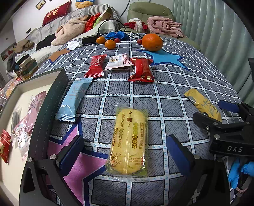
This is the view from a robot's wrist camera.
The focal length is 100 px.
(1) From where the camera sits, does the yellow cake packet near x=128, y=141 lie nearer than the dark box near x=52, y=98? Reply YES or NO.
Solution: YES
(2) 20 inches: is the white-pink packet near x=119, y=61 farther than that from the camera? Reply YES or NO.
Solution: NO
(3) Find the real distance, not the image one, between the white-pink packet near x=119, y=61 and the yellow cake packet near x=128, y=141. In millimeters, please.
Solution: 160 millimeters
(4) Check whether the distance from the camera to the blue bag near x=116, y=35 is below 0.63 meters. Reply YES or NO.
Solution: YES
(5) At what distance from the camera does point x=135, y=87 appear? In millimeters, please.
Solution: 165 millimeters
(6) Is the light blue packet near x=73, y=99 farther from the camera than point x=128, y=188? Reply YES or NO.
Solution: YES
